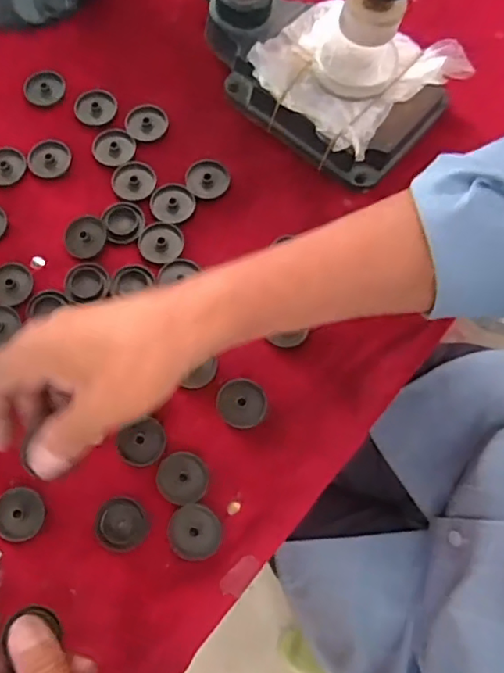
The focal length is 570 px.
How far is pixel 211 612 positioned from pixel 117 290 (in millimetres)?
223

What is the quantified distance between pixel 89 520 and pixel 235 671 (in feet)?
2.555

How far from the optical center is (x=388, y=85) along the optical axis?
0.431m

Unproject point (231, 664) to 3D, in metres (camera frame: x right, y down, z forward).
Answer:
(-0.044, 0.568, 0.985)

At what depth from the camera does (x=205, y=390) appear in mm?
385

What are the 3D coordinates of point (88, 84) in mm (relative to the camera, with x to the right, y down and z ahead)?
(-139, -210, 455)

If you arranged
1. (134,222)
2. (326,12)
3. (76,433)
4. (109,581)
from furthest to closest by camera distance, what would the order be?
(326,12) → (134,222) → (109,581) → (76,433)

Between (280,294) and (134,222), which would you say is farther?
(134,222)

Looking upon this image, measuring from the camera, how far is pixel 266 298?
29.2 cm

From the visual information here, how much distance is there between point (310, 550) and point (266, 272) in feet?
0.975

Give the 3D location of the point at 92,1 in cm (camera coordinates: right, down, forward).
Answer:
(-14.0, -28.8, 47.0)

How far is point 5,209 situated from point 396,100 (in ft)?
1.008

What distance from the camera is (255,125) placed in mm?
458

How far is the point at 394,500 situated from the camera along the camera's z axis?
0.518 meters

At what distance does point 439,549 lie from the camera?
45.2 centimetres

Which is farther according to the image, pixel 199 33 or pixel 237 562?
pixel 199 33

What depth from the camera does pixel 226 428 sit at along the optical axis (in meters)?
0.382

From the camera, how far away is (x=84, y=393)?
277 mm

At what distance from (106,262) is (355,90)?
219 millimetres

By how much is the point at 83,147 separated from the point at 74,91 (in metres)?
0.060

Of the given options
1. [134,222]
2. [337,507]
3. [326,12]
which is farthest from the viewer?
[337,507]

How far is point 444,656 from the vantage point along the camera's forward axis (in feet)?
1.317
